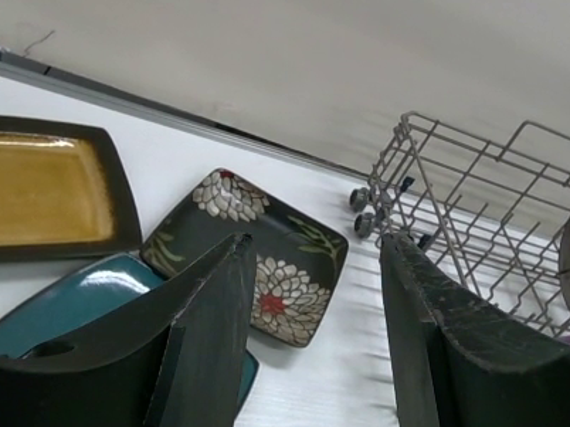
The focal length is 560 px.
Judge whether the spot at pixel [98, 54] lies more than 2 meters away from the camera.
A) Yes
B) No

B

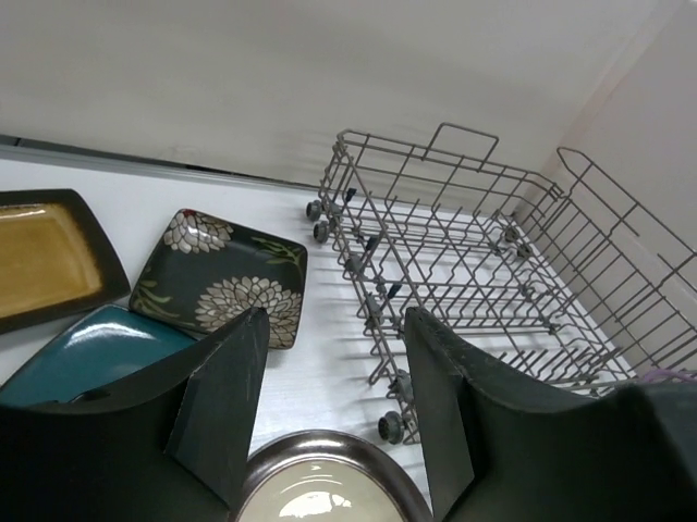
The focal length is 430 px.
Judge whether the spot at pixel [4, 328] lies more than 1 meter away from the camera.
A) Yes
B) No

B

